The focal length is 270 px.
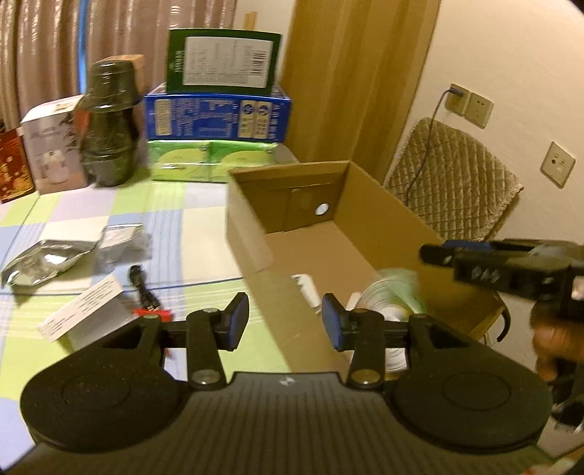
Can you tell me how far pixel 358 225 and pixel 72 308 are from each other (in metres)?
0.44

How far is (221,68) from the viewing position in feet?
1.35

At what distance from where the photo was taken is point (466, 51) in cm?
55.9

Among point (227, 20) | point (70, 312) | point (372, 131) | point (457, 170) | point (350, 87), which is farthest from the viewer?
point (227, 20)

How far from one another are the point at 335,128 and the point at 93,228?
71.0 cm

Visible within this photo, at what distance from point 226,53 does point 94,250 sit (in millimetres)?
385

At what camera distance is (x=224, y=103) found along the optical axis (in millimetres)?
449

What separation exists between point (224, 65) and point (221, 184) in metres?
0.24

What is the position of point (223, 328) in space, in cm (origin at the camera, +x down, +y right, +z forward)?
(3.7, -2.4, 9.8)

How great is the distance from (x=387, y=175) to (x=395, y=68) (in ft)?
1.38

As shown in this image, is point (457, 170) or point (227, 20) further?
point (227, 20)

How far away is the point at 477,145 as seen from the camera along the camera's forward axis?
0.59m

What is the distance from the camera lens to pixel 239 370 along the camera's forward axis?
278mm

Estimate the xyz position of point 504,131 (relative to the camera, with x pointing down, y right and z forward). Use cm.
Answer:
(-27.7, 60.1, 53.0)

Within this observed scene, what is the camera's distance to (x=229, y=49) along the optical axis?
1.275 ft

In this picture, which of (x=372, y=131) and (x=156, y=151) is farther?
(x=372, y=131)

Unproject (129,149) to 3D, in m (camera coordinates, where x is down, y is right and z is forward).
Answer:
(-0.163, -0.312, 0.459)

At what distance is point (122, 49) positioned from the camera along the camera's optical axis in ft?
3.13

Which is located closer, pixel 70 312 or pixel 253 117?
pixel 70 312

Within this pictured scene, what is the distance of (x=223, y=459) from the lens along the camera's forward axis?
0.04 meters

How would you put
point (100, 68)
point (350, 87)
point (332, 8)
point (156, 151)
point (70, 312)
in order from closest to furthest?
point (70, 312) < point (100, 68) < point (156, 151) < point (332, 8) < point (350, 87)

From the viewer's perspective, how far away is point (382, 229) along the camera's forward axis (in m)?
0.41

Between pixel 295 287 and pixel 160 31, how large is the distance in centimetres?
145.5
